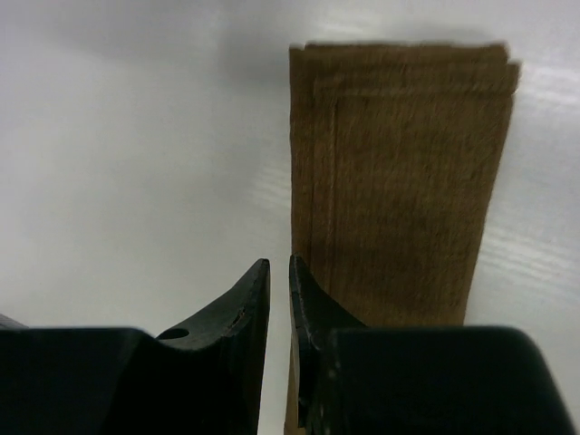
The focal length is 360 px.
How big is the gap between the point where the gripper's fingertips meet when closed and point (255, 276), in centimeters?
3.1

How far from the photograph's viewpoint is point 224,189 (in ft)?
0.67

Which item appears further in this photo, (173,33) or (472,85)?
(173,33)

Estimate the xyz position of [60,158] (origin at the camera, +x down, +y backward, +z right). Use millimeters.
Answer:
(-40, -230, -150)

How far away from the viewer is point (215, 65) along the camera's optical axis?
0.597 feet

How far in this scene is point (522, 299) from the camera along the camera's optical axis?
17.5 centimetres

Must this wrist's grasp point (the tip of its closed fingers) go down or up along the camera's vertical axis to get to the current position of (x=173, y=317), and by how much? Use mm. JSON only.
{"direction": "down", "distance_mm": 48}

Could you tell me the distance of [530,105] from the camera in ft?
0.49

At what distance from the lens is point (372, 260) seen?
179 millimetres

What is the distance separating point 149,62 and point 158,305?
0.15m

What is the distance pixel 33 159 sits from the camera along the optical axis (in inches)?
9.34

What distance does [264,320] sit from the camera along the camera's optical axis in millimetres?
126

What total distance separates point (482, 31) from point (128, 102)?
182 mm

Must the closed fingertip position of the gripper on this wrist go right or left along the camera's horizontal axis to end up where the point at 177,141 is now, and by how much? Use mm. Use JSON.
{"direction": "left", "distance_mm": 60}

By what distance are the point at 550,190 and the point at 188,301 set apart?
0.21 metres

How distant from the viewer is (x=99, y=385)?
0.102 feet

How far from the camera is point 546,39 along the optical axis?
0.460 ft

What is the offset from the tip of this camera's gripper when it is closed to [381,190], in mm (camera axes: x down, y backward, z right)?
(-33, -18, 47)

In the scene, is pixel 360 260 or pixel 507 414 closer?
pixel 507 414

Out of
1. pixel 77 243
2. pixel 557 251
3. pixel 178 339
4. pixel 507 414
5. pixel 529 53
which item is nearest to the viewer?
pixel 507 414

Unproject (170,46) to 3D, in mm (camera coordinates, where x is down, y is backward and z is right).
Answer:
(-90, -185, -63)

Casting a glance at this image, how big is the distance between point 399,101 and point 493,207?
0.219ft

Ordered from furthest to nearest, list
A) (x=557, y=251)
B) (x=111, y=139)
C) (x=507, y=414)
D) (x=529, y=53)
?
(x=111, y=139), (x=557, y=251), (x=529, y=53), (x=507, y=414)

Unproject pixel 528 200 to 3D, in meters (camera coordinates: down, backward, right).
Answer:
(-0.009, -0.160, 0.107)

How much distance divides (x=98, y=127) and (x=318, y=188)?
0.14m

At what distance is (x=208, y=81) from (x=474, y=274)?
0.17m

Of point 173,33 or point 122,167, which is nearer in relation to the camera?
point 173,33
